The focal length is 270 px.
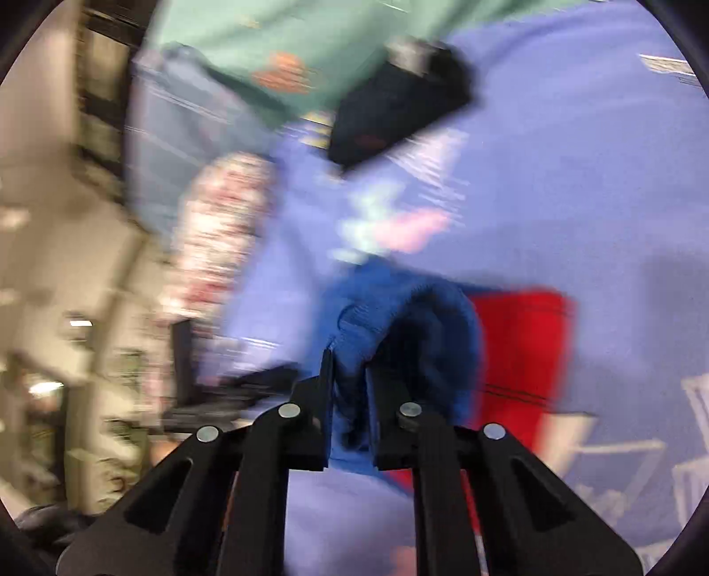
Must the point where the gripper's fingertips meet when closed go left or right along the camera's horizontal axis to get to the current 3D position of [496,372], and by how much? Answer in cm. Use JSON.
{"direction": "right", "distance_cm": 9.2}

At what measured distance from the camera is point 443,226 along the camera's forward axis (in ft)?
0.893

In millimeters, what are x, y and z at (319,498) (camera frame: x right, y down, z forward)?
(-31, 201, 205)

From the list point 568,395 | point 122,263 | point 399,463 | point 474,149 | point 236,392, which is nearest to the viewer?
point 399,463

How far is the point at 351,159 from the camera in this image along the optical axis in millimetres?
394

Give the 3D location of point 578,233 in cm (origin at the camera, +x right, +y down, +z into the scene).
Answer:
(17.8, -4.4, 15.5)

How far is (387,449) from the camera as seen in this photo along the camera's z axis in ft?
0.215

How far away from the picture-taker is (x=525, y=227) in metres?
0.196

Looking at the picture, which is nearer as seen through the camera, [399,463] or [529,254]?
[399,463]

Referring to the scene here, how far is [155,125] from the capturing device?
656mm

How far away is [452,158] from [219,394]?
0.362m

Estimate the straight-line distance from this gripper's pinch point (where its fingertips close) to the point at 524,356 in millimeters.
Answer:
109

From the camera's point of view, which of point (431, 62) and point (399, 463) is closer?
point (399, 463)

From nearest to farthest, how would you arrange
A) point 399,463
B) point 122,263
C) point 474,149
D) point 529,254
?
point 399,463 < point 529,254 < point 474,149 < point 122,263

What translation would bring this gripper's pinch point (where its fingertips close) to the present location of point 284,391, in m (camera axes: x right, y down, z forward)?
(-0.059, 0.052, 0.089)

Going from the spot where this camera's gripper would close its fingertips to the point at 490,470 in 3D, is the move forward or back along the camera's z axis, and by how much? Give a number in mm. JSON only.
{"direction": "back", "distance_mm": 79}

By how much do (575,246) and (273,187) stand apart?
727 mm

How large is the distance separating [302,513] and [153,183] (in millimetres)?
1428

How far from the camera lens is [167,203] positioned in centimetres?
114.5

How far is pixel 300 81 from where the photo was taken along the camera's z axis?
52.4 centimetres

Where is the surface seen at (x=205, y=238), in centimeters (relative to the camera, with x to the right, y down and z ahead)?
(-41.4, -14.5, 68.7)

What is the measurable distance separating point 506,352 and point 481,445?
11.0cm

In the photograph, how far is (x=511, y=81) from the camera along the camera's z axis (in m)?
0.234

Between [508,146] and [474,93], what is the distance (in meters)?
0.117

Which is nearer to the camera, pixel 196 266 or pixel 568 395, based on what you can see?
pixel 568 395

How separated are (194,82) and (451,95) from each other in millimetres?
668

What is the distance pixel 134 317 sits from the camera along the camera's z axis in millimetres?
1945
